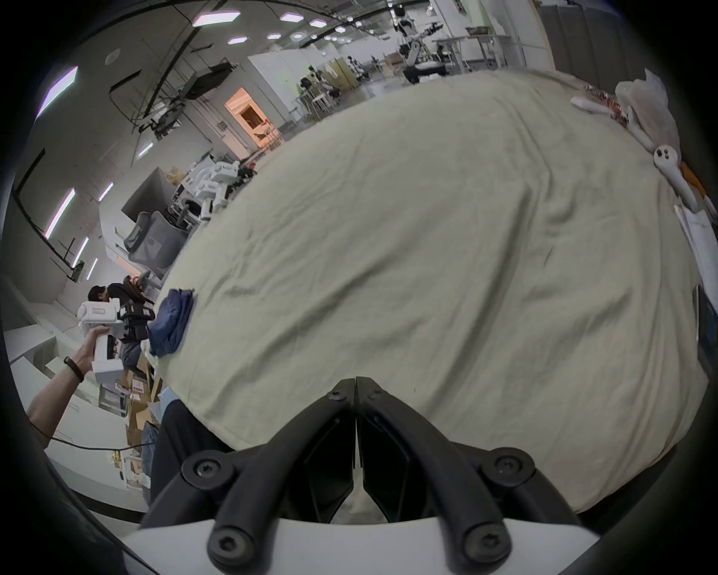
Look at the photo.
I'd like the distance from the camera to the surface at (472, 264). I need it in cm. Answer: 15.1 cm
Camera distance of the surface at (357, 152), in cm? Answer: 35.9 cm
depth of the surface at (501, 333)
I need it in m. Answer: 0.121 m
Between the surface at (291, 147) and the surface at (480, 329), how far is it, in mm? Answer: 929 mm
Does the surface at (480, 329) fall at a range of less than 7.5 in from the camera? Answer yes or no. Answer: yes
